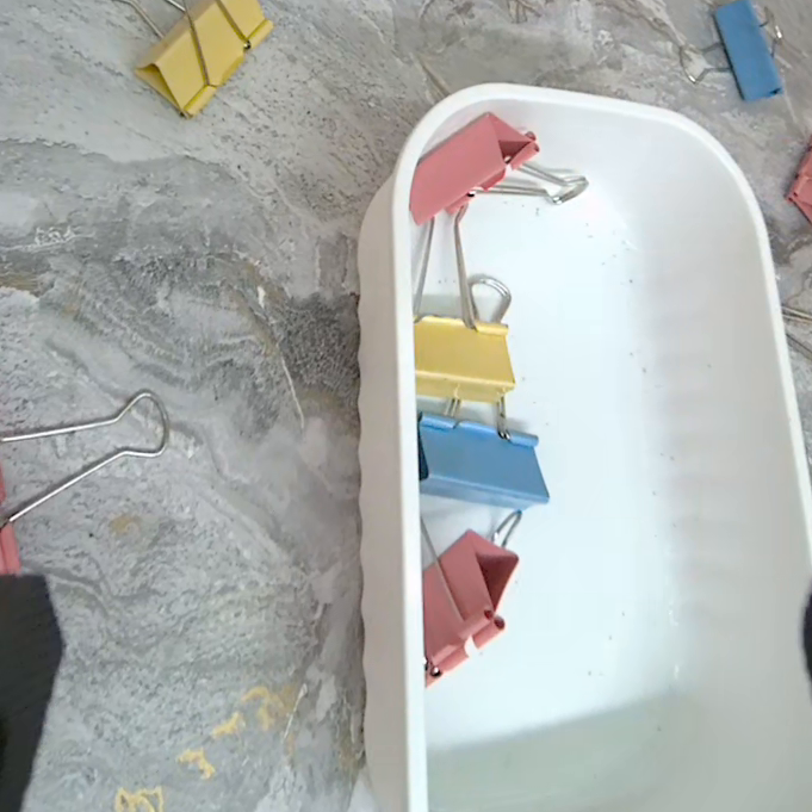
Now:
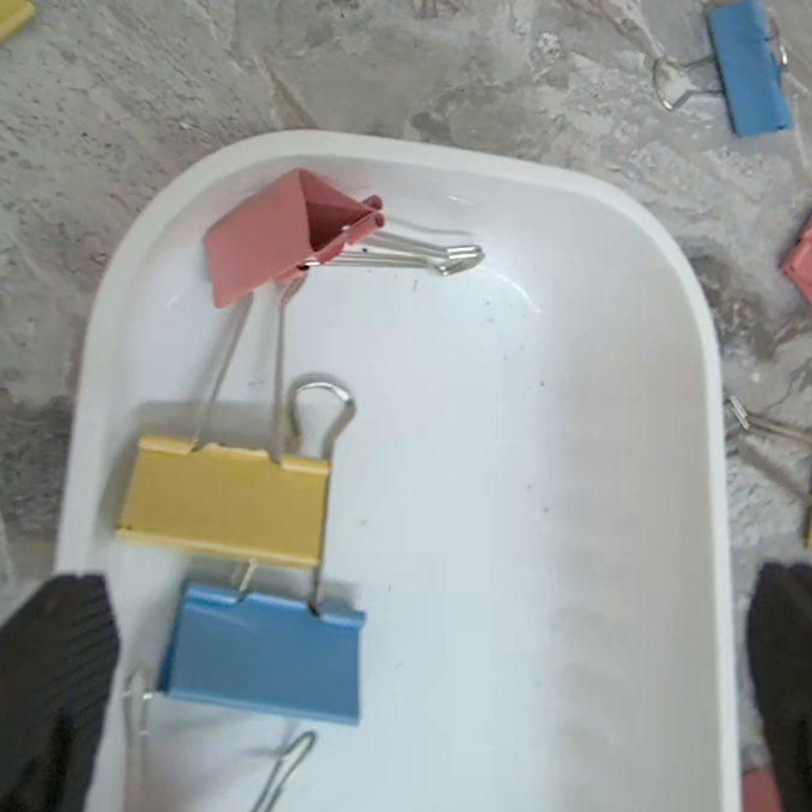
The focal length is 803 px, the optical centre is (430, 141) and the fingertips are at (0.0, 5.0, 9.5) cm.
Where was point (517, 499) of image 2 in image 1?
[623, 362]
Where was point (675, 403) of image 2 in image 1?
[738, 270]
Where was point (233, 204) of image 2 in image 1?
[437, 142]
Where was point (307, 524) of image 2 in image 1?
[502, 364]
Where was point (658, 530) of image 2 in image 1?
[736, 361]
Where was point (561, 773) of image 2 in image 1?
[680, 554]
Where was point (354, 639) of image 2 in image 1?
[533, 452]
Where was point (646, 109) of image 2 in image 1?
[678, 83]
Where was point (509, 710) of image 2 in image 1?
[640, 510]
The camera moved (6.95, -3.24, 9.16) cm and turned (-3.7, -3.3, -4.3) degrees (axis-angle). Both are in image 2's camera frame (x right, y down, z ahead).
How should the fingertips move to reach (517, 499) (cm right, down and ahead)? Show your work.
In image 1: (623, 362)
Lens distortion: small
Without the rotation = (623, 362) rotated by (3.7, 3.3, 4.3) degrees = (654, 325)
Parallax in y = 325 − 499 = -174 px
Pixels from centre = 325 − 141 = 184 px
Depth = (focal length × move down − pixels from centre × move ahead) ÷ parallax = (803 × (-3.24) − 184 × 9.16) ÷ (-174) = (-2601.72 − 1685.44) ÷ (-174) = -4287.16 ÷ (-174) = 24.6 cm
Right of the camera ≈ 2.7 cm
Down from the camera ≈ 10.3 cm
Offset = (right, down, depth) − fingertips = (2.7, 10.3, 24.6) − (0.0, 5.0, 9.5) = (2.7, 5.3, 15.1) cm
Between the fingers? no
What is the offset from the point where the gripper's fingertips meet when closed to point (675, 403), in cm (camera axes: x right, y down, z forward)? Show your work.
In image 1: (738, 270)
Lens distortion: small
Without the rotation = (738, 270) rotated by (3.7, 3.3, 4.3) degrees = (780, 244)
Parallax in y = 244 − 403 = -159 px
Pixels from centre = 244 − 141 = 103 px
Depth = (focal length × move down − pixels from centre × move ahead) ÷ parallax = (803 × (-3.24) − 103 × 9.16) ÷ (-159) = (-2601.72 − 943.48) ÷ (-159) = -3545.2 ÷ (-159) = 22.3 cm
Right of the camera ≈ 6.8 cm
Down from the camera ≈ 6.8 cm
Offset = (right, down, depth) − fingertips = (6.8, 6.8, 22.3) − (0.0, 5.0, 9.5) = (6.8, 1.8, 12.8) cm
Between the fingers? no
